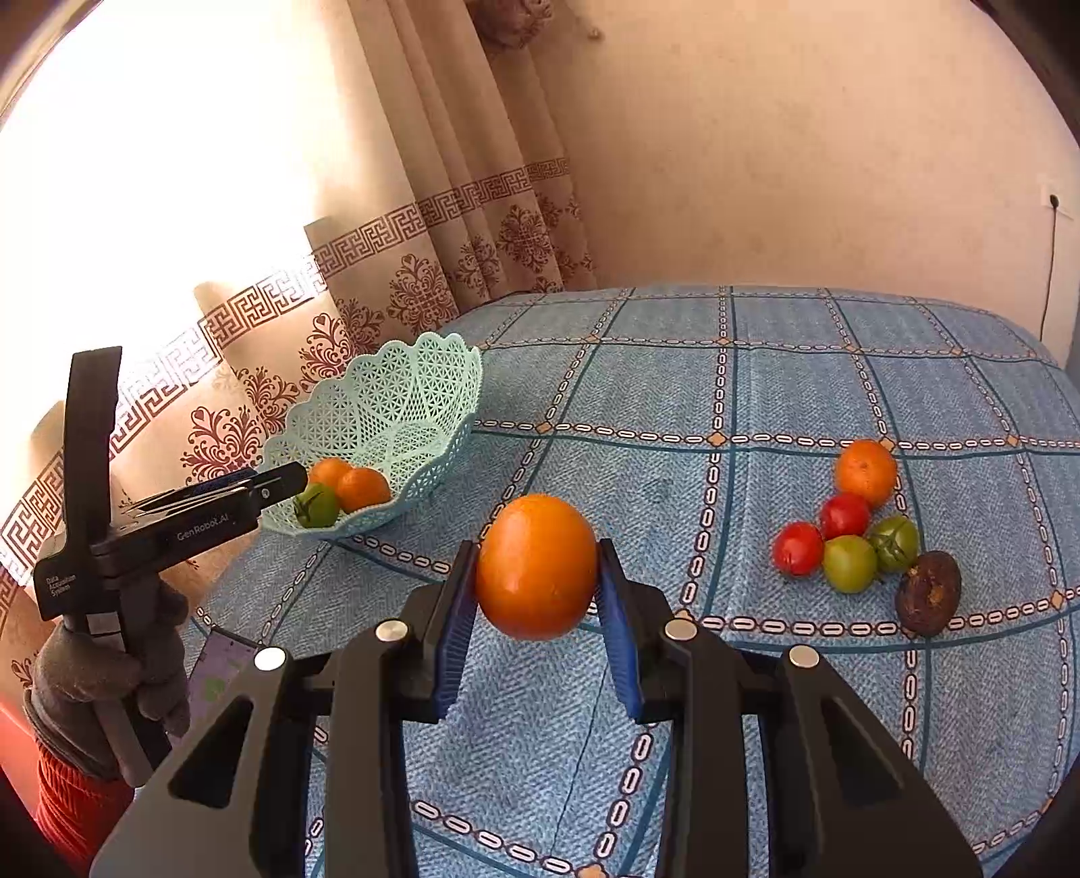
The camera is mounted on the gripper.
Measured side to side, is the small orange at 538,553 larger than 1 cm? Return a boolean. True
Let me know the depth of the light teal lattice basket. I need it in centimeters. Reply in plain English. The light teal lattice basket sits about 37.6 cm away.
If I drew a straight line from the blue checked cloth at 692,419 to the small orange at 538,553, how long would it be (centimeters)? Reply in plain English. 21.7 cm
Checking: how far is the small orange at 538,553 from my camera right now (centimeters)? Reply in plain English. The depth is 9.8 cm.
